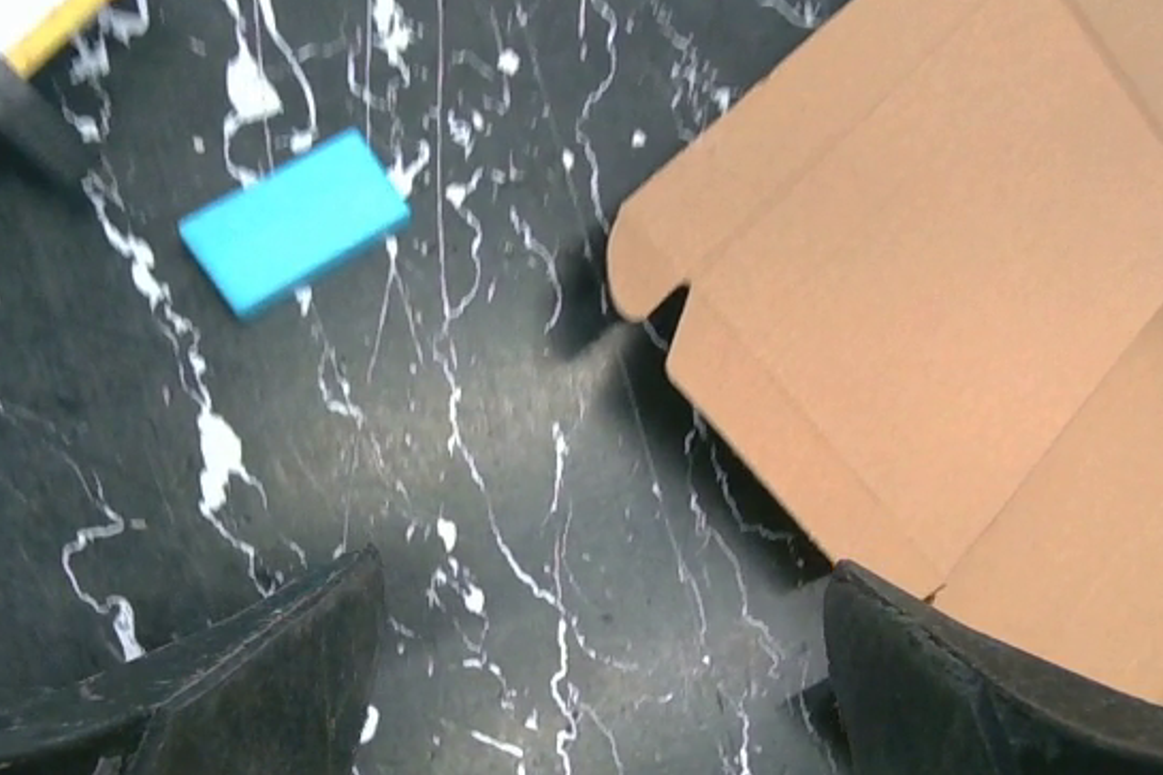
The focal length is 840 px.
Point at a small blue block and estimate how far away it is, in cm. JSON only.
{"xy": [267, 238], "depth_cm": 23.2}
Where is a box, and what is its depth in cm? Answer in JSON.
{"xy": [982, 334], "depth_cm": 28.2}
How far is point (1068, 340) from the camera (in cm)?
29.3
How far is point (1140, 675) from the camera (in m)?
0.332
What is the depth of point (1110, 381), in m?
0.338
